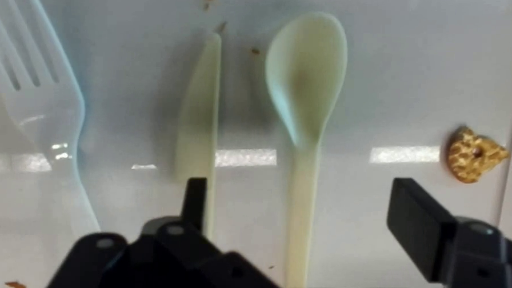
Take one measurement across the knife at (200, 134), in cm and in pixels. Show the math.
True size ≈ 1.7 cm
Edge pixels: (176, 133), (217, 136)
Size in the image = sqrt((217 - 176)^2 + (136 - 133)^2) = 41 px
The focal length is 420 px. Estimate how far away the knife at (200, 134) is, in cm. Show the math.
Depth = focal length * true size / size in the image = 420 * 1.7 / 41 = 17.4 cm
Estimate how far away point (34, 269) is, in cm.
17.9
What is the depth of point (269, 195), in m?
0.20
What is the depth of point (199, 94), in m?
0.17
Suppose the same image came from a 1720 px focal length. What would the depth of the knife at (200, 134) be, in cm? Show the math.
Depth = focal length * true size / size in the image = 1720 * 1.7 / 41 = 71.3 cm
